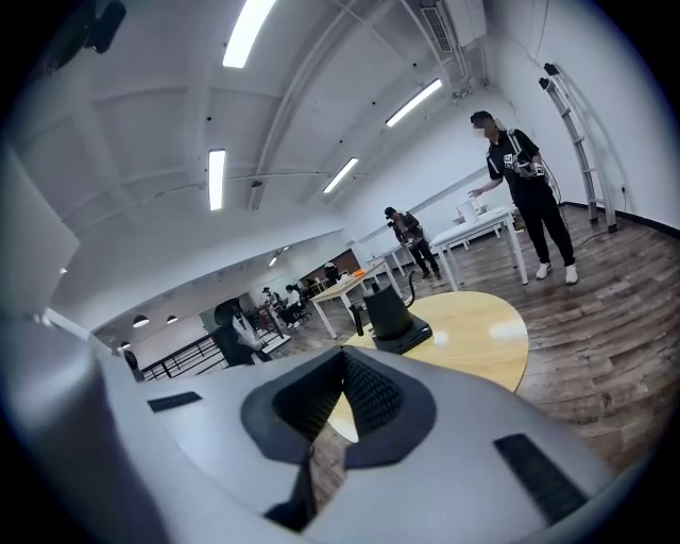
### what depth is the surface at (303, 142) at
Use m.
2.74 meters

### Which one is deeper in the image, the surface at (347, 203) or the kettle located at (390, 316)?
the surface at (347, 203)

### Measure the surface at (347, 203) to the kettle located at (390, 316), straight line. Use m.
5.40 meters

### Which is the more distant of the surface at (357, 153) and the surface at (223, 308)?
the surface at (357, 153)

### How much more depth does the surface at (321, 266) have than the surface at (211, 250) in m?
2.84 meters

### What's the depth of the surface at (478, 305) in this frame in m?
0.41 meters

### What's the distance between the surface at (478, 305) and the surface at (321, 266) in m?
5.72 meters

